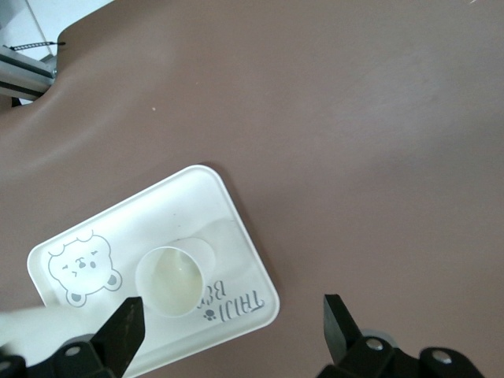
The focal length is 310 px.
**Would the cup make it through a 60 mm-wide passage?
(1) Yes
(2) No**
(2)

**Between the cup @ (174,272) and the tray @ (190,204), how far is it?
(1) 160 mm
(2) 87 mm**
(2)

